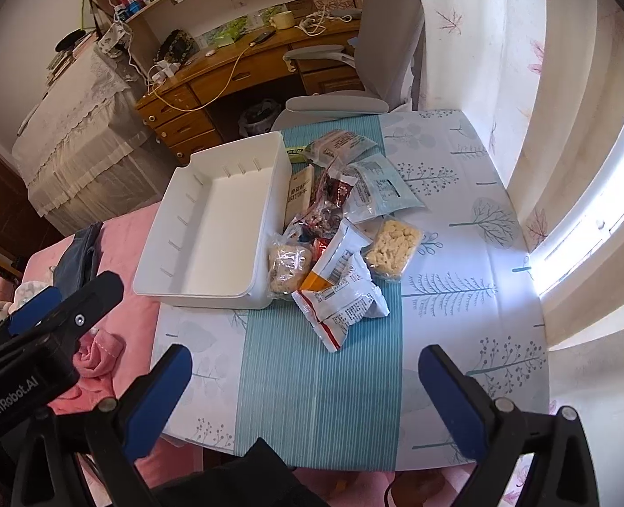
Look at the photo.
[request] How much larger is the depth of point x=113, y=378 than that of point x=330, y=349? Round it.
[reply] 22 cm
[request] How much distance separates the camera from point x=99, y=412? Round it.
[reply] 6 cm
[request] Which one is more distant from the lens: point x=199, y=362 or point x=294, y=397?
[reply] point x=199, y=362
